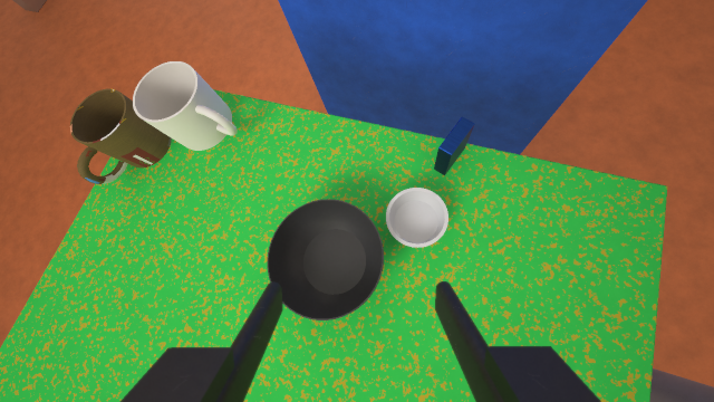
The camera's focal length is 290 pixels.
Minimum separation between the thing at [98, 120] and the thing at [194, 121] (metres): 0.009
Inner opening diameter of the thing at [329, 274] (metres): 0.109
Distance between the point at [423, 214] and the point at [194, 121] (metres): 0.281
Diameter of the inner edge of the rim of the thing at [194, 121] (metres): 0.076
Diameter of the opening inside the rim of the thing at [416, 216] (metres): 0.055
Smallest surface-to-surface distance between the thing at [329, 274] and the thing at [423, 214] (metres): 0.014
